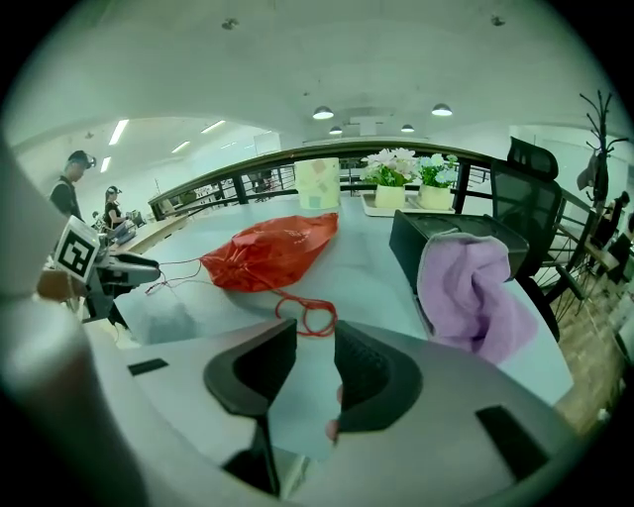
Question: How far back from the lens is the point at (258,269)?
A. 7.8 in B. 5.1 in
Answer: A. 7.8 in

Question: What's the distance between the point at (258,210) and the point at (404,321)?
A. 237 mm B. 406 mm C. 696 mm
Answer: C. 696 mm

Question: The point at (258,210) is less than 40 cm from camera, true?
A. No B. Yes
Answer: A. No

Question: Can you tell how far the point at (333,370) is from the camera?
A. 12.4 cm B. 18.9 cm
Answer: A. 12.4 cm

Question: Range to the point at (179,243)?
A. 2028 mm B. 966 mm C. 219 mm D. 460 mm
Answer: D. 460 mm

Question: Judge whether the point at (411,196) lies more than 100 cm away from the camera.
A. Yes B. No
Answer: B. No

